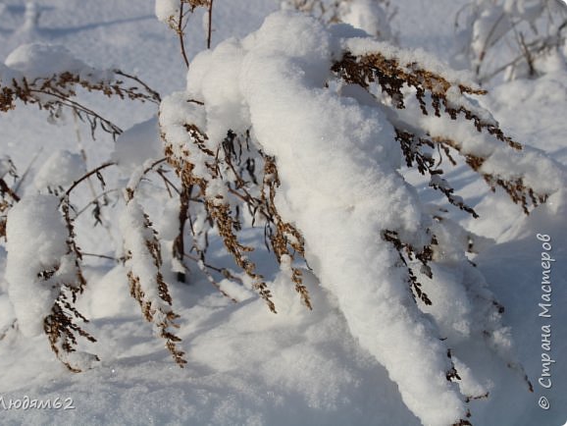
Input: Please compute the straight-line distance between the dry grass stalk seen at 64,95 and the dried plant cluster seen at 438,103. A rough figure will do.
Output: About 49 centimetres.
Input: The thick snow cap on branch seen at 34,259 vs the dry grass stalk seen at 64,95, which is nearer the lens?
Output: The thick snow cap on branch.
Input: What depth does the camera see the dried plant cluster seen at 438,103 at? A rough figure will do.
Output: About 77 centimetres.
Input: In terms of distance to the camera, which is greater: the spot at pixel 360,241 or the spot at pixel 456,332?
Output: The spot at pixel 456,332.
Input: camera to the spot at pixel 242,255 distance pls
A rough figure will do.
Output: About 78 centimetres.
Input: Camera distance of the spot at pixel 332,201? A rough figure will do.
Output: About 73 centimetres.
